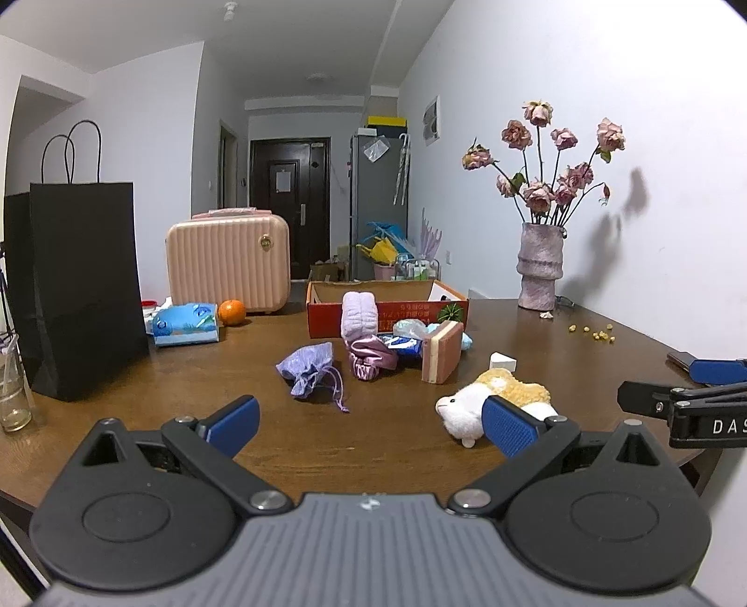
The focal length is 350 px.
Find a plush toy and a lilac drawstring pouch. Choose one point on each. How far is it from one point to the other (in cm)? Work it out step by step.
Plush toy: pixel (460, 412), depth ≈ 34.9 cm
Lilac drawstring pouch: pixel (307, 367), depth ≈ 45.6 cm
Difference across the image ≈ 18.2 cm
Depth difference = 45.6 - 34.9 = 10.7 cm
Total distance = √(difference across the image² + depth difference²) = √(18.2² + 10.7²) = 21.1 cm
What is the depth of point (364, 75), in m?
3.429
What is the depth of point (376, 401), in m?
0.453
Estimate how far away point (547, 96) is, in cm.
99.5
